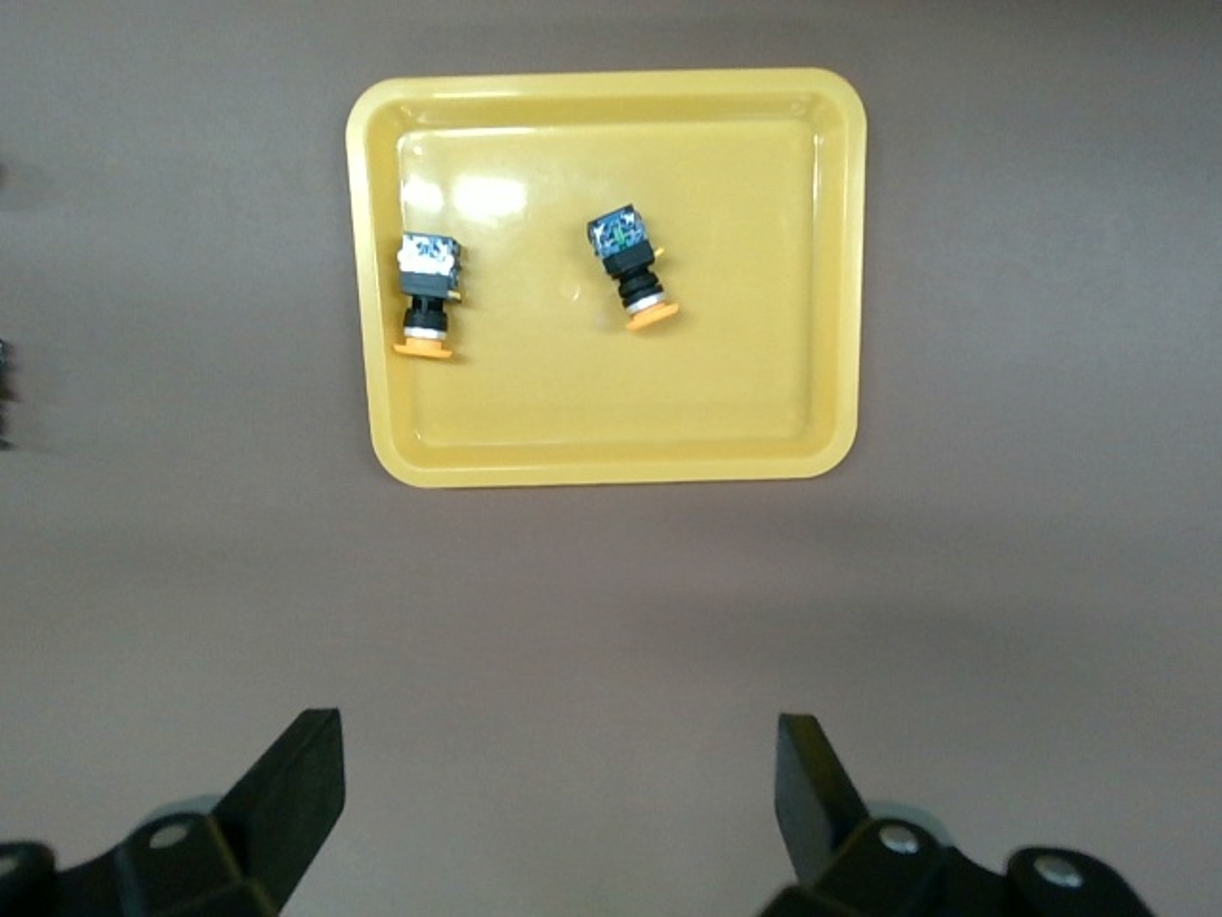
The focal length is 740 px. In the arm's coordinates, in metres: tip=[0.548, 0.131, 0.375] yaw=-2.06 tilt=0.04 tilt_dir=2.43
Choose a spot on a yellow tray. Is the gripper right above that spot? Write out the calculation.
Yellow tray: at (611, 409)
Where the gripper would land: (600, 467)
Offset right in the image ≈ 0.008 m
Offset up in the image ≈ 0.038 m
Image right, in the arm's axes = (cos(yaw), sin(yaw)) = (cos(-2.06), sin(-2.06)) = (-0.470, -0.883)
Image up, in the arm's axes = (-sin(yaw), cos(yaw)) = (0.883, -0.470)
Move = offset right · image right + offset up · image up = 0.008 · (-0.470, -0.883) + 0.038 · (0.883, -0.470) = (0.030, -0.025) m
New position = tip + move = (0.548, 0.131) + (0.030, -0.025) = (0.578, 0.106) m
Distance to move = √(0.030² + (-0.025)²) = 0.039 m
Lined up (within 0.02 m)? 0.039 ≥ 0.02, so no
